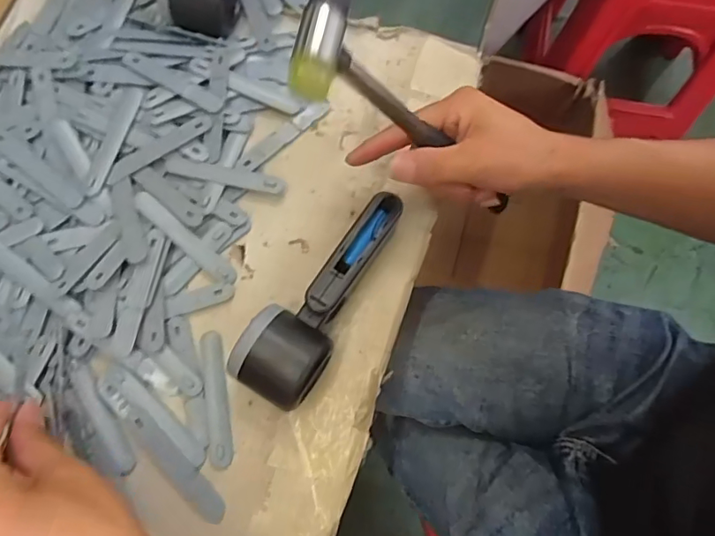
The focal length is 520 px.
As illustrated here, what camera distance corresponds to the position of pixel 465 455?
500 millimetres

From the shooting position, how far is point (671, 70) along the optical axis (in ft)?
3.89

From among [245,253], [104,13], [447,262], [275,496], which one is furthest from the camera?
[447,262]

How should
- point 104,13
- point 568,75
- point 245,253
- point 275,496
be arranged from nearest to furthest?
point 275,496 → point 245,253 → point 104,13 → point 568,75

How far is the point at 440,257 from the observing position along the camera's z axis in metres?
1.08

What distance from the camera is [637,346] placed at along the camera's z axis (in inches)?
18.58

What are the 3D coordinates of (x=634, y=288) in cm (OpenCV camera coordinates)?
(59.8, 4.5, 113.2)

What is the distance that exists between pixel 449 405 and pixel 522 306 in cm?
11.4

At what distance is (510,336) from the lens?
0.47m

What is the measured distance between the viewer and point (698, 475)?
0.41 m

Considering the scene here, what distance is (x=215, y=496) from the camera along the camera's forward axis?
363 millimetres

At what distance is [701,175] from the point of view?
37.7 cm

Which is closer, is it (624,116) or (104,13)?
(104,13)

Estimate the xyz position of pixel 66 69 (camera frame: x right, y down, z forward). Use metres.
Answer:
(-0.234, -0.160, 0.421)

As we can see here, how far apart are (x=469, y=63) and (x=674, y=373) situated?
32.3cm

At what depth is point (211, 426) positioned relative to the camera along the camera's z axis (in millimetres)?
373

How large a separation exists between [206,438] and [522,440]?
0.29 meters

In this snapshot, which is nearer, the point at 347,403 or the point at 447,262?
the point at 347,403

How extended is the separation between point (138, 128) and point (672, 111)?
98.8 centimetres

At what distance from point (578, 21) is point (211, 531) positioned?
931 mm

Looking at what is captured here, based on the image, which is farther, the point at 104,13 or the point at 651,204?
the point at 104,13

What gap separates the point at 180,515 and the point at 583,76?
0.95 metres

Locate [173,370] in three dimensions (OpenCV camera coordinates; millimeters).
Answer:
(-134, 75, 381)
